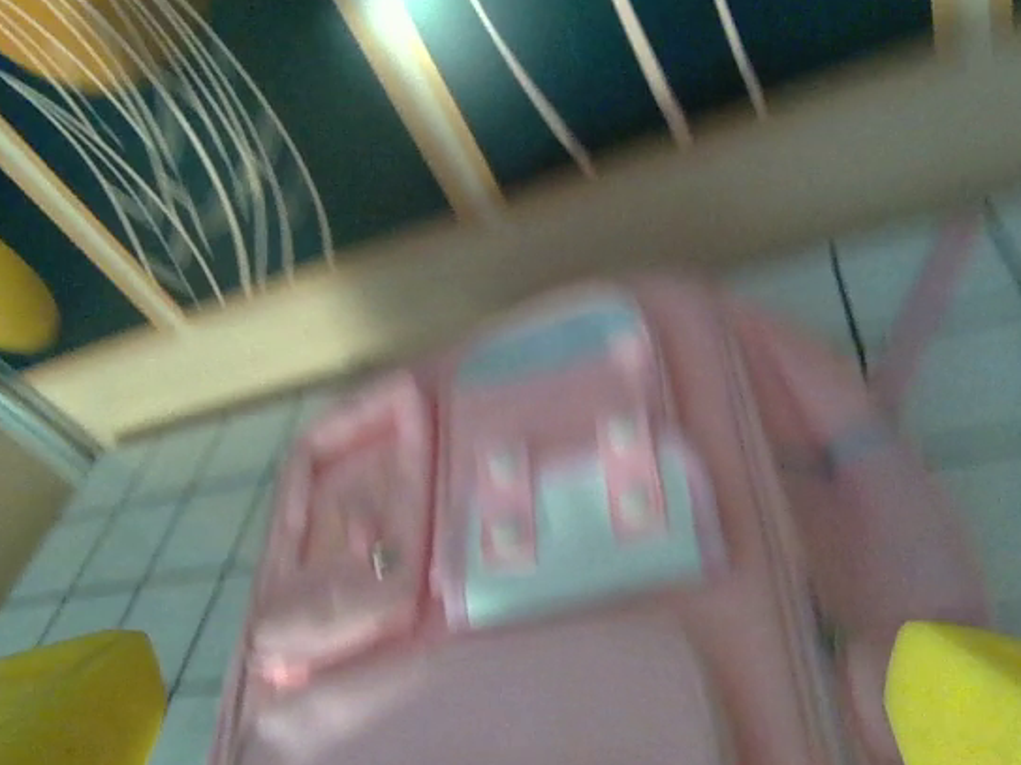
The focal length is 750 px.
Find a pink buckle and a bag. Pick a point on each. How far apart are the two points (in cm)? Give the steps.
Pink buckle: at (625, 437), depth ≈ 32.4 cm
Bag: at (591, 577), depth ≈ 29.6 cm
Gap in the image plane ≈ 5.7 cm
Depth gap = 32.4 − 29.6 = 2.8 cm
Total distance = √(gap in the image plane² + depth gap²) = √(5.7² + 2.8²) = 6.4 cm
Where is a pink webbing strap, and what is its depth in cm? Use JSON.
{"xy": [922, 314], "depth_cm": 47.0}
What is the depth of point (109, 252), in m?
0.681
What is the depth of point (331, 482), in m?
0.424
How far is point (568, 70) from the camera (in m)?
0.511
